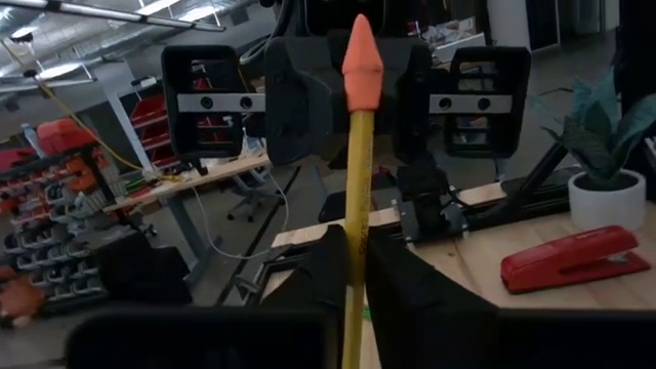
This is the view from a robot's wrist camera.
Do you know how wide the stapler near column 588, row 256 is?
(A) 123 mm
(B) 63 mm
B
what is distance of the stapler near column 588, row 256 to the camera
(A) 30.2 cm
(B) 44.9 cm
B
